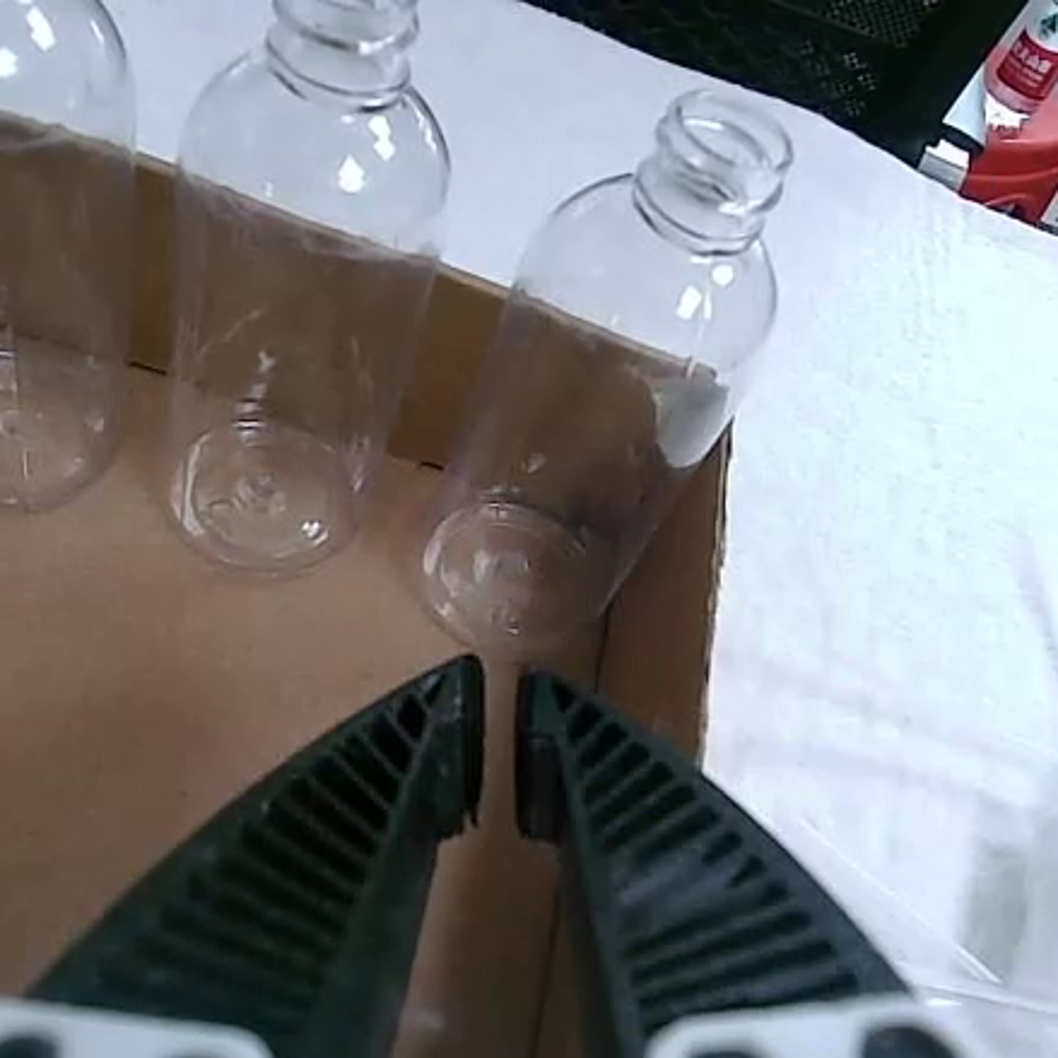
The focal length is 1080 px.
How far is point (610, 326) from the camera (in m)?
0.168
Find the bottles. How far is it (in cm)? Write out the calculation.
Location: (300, 268)
Endpoints: (176, 279), (429, 287)
Apparent size = √((429 - 176)² + (287 - 279)²) = 253 px
Physical size ≈ 4.3 cm
Depth = focal length · physical size / apparent size = 1080 · 4.3 / 253 = 18.4 cm
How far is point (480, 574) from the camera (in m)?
0.221
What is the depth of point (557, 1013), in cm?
19.1
